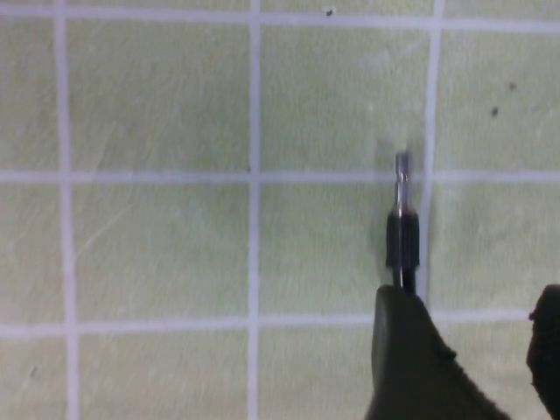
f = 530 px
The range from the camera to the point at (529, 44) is 15.3 cm.
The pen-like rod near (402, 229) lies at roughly 14.9 cm from the camera.
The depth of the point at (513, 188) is 15.8 cm.
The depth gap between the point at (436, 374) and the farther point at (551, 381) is 3.3 cm.
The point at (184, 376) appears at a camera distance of 15.4 cm.
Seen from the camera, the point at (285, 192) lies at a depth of 15.1 cm.
